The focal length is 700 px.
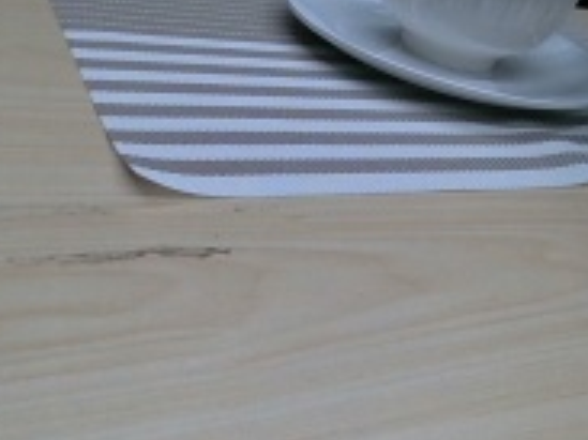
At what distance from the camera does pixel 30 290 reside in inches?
7.33

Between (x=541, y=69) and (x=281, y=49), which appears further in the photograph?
(x=541, y=69)

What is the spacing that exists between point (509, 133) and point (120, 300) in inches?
9.48

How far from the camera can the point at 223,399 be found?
0.564 ft

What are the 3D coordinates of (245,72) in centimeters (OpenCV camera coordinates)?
(-2.5, -7.4, 34.8)

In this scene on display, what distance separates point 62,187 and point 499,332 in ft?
0.49

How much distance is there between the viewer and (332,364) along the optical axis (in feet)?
0.63

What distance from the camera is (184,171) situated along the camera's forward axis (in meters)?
0.26

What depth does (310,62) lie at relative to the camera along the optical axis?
381mm

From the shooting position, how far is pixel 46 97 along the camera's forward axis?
0.28m

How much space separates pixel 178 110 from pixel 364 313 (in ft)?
0.43

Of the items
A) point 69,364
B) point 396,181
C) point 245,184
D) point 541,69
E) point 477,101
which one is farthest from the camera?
point 541,69

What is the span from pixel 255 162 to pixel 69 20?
14.9 cm

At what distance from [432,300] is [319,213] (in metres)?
0.05

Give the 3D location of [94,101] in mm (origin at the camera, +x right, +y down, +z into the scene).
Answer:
(-83, -49, 284)

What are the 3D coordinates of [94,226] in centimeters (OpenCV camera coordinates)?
(-6.3, 0.2, 21.6)

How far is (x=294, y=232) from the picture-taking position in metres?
0.24

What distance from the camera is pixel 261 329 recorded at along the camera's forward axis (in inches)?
7.74

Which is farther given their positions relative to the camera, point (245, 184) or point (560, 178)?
point (560, 178)

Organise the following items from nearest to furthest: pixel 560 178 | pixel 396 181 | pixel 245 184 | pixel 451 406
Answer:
pixel 451 406 < pixel 245 184 < pixel 396 181 < pixel 560 178

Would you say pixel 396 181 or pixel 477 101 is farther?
pixel 477 101

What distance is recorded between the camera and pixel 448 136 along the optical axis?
0.34 m

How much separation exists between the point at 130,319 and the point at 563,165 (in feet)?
0.79
